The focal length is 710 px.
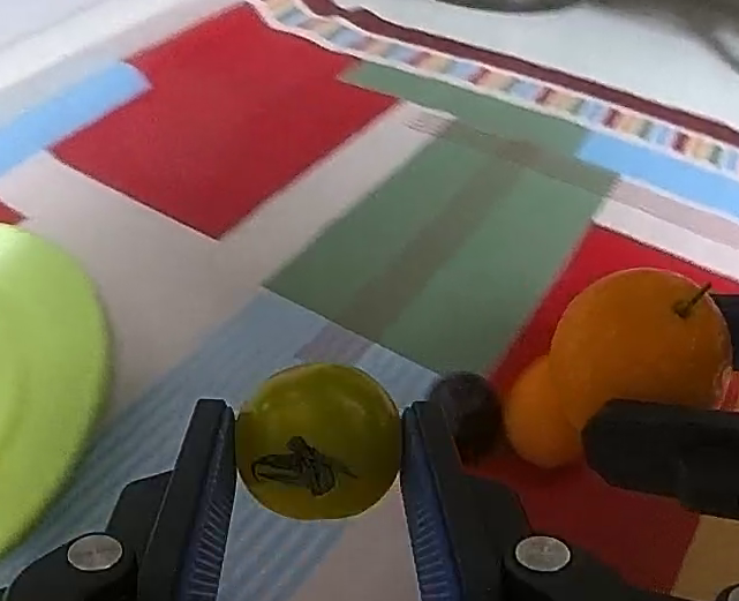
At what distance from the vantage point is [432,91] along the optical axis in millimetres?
453

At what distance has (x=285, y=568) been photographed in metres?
0.218

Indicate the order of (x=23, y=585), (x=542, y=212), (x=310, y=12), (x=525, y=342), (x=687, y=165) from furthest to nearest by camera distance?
(x=310, y=12), (x=687, y=165), (x=542, y=212), (x=525, y=342), (x=23, y=585)

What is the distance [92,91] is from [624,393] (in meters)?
0.403

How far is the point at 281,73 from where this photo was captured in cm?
46.9

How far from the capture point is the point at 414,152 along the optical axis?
15.66 inches

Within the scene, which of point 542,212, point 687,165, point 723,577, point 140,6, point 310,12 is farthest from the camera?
point 310,12

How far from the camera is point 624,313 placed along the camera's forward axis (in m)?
0.139

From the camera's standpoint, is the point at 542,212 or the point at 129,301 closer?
the point at 129,301

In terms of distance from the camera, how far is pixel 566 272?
1.061ft

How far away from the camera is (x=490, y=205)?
1.184ft

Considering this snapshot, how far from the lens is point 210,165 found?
0.387m

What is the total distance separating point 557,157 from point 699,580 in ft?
0.845

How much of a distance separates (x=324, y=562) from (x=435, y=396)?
0.224 ft

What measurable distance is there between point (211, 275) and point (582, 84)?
0.303 meters

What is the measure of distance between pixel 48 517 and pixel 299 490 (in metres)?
0.152

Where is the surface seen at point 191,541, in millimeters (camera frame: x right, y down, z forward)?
(-23, 32, 87)

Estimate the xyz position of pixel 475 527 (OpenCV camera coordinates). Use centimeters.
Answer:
(1.4, 3.0, 9.0)

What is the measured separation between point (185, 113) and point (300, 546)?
11.70 inches

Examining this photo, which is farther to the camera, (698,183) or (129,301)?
(698,183)

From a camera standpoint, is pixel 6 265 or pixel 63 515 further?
pixel 6 265

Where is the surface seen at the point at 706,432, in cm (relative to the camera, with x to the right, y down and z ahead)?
(6.1, 2.4, 11.6)

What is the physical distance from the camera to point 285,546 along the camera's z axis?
0.735 ft
